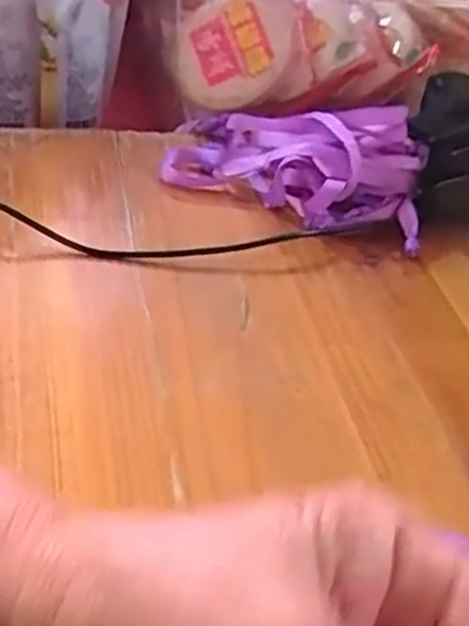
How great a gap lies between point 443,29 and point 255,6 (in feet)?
0.471

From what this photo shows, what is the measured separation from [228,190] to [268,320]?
117mm

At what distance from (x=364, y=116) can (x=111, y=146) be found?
155 millimetres

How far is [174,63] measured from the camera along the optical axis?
0.532 metres

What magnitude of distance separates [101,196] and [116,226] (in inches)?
1.34

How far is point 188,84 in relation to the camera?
531 millimetres

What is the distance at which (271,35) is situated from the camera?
531mm

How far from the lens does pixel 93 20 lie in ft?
1.752

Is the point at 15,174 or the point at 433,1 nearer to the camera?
the point at 15,174

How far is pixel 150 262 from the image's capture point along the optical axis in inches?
15.43

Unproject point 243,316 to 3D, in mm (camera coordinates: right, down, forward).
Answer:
(4, 2, 373)

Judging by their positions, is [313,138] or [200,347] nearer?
[200,347]

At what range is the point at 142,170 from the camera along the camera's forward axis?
47.2 cm

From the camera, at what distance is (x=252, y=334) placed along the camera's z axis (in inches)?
14.34

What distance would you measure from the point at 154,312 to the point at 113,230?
64 mm

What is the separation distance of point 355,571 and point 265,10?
1.520 feet

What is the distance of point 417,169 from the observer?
18.22 inches

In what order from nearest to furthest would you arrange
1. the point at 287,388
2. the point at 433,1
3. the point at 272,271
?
the point at 287,388 → the point at 272,271 → the point at 433,1

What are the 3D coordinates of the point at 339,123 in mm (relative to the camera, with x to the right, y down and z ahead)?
(61, -111, 455)

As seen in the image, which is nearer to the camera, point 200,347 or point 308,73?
point 200,347

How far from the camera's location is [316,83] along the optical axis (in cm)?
54.4

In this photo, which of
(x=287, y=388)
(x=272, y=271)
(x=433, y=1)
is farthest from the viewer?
(x=433, y=1)

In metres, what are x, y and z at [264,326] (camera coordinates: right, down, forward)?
(0.015, 0.007, 0.373)
